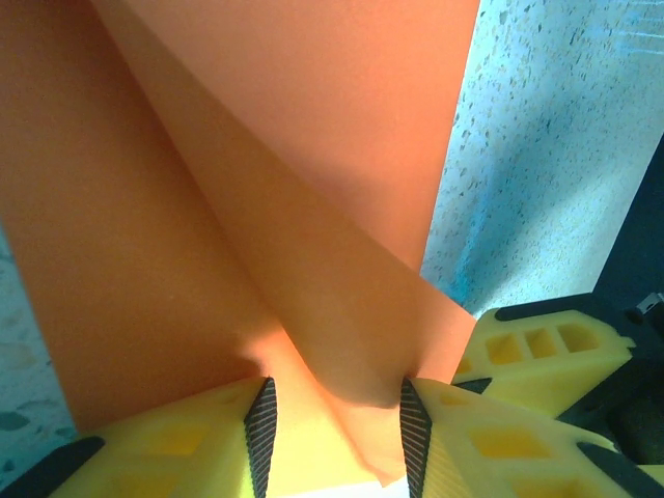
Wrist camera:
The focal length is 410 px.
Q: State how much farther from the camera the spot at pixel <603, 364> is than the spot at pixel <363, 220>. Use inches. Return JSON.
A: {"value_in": 0.8}
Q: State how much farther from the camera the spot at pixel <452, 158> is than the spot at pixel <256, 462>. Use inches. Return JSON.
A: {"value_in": 1.7}
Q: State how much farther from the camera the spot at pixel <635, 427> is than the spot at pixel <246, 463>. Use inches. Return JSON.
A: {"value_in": 2.8}
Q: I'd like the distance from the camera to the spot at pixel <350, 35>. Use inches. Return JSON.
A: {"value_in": 2.9}
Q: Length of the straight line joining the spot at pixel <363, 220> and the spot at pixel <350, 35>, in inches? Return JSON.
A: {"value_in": 1.6}
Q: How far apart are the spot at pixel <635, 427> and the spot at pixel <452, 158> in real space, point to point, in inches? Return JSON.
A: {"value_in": 4.5}
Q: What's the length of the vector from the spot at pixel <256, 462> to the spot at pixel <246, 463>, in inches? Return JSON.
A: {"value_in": 0.3}
